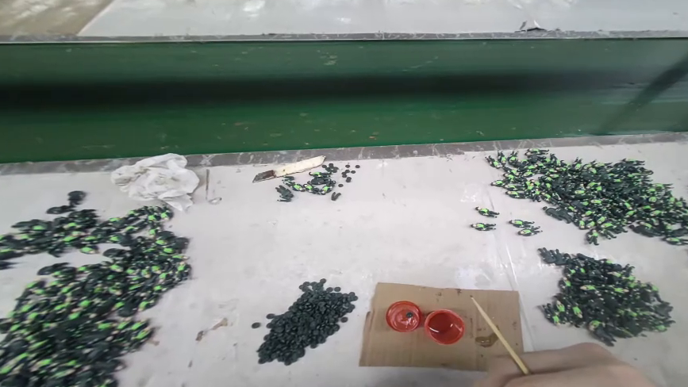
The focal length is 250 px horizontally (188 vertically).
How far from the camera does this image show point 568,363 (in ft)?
0.320

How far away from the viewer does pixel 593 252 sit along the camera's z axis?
0.789ft

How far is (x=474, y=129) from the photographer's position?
395mm

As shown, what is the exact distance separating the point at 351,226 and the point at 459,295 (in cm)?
17.1

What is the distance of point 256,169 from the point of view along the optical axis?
1.304 feet

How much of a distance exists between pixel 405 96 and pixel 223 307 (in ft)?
1.683

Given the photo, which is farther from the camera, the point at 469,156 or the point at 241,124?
the point at 241,124

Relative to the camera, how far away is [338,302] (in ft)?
0.876

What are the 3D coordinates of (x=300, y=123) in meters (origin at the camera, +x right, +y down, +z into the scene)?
(-0.066, -0.154, 0.458)

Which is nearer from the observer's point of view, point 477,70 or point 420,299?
point 420,299

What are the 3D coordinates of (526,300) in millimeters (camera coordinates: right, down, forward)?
(205, 161, 228)

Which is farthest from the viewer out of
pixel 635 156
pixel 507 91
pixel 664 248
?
pixel 507 91

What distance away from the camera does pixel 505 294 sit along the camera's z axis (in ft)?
0.770

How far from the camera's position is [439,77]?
0.491 m

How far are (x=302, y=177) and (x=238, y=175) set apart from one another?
0.091 m

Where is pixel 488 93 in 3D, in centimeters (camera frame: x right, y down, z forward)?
(28.2, -26.0, 45.0)

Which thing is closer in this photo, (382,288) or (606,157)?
(382,288)

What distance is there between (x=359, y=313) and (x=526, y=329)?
0.604ft

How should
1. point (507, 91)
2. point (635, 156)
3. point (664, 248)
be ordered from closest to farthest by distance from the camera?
point (664, 248), point (635, 156), point (507, 91)

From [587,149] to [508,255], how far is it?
279mm

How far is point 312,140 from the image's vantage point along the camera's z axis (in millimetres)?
425

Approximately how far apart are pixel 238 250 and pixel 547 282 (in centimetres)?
37.7

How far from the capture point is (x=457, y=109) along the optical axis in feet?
1.429
